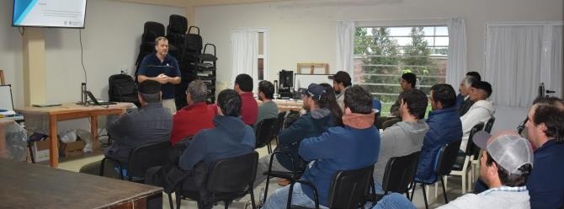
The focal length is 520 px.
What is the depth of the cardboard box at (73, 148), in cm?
683.2
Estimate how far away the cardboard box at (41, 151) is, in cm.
666.2
